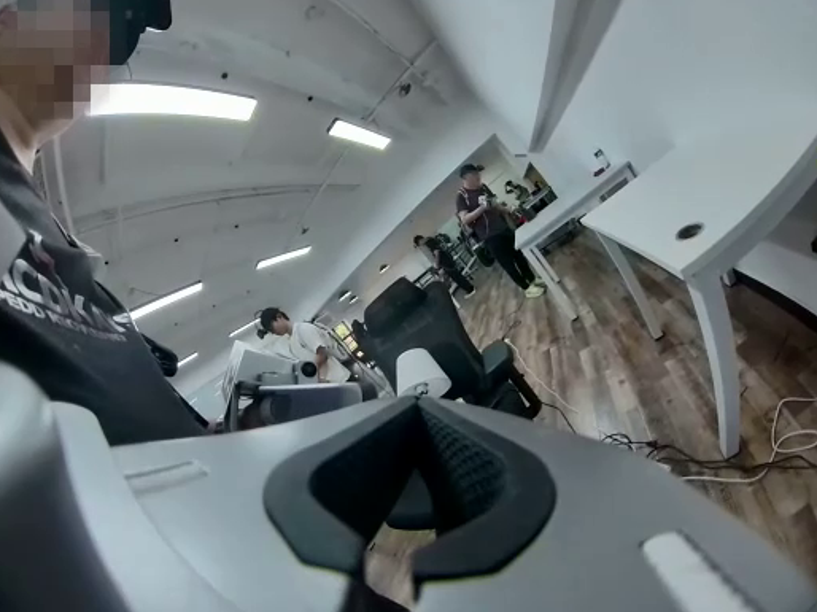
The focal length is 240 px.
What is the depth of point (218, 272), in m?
3.911
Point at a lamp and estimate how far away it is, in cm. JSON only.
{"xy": [420, 377], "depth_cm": 82.4}
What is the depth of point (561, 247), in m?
3.234
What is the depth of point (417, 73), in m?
2.531
